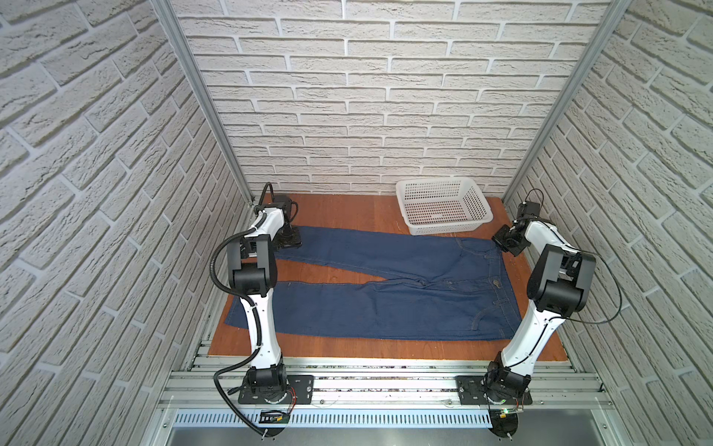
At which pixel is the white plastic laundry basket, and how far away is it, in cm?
(454, 204), 122.9 cm
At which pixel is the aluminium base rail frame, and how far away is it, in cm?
(463, 383), 76.5 cm
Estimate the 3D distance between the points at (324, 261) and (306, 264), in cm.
7.0
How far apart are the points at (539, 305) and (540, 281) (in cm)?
5.3
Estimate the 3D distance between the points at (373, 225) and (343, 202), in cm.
19.2
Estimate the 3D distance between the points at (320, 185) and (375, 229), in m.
0.33
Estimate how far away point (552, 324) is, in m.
0.58
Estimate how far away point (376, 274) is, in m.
0.98
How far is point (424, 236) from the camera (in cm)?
112.3
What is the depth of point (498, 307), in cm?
91.4
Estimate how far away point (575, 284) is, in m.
0.56
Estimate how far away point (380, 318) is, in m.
0.90
